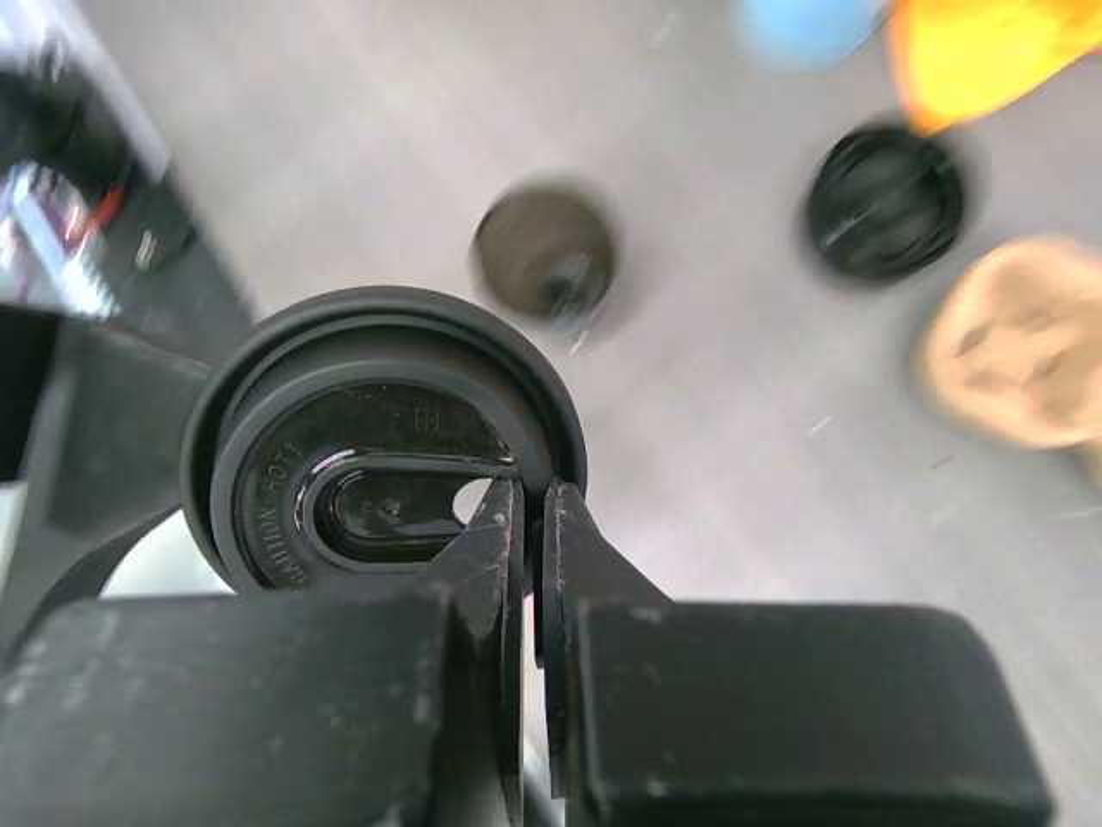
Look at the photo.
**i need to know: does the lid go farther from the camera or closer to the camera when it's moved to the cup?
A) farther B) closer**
A

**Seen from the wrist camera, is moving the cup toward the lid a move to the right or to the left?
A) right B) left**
B

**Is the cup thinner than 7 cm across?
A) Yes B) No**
B

